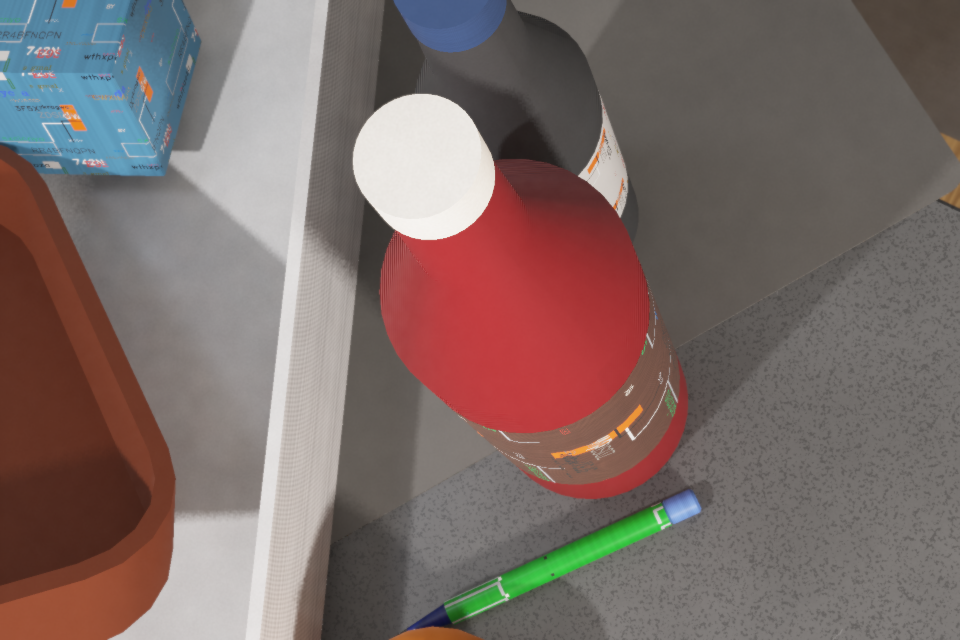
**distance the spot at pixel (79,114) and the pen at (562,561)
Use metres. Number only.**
0.257

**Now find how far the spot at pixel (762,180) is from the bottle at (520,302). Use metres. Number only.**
0.257

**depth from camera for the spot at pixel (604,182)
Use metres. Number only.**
0.616

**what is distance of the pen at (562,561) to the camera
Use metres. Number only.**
0.664

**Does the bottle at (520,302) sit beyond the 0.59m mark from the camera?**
no

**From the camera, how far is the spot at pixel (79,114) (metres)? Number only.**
0.687

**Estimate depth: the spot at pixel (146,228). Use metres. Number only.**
0.736

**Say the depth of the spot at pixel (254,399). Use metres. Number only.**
0.709

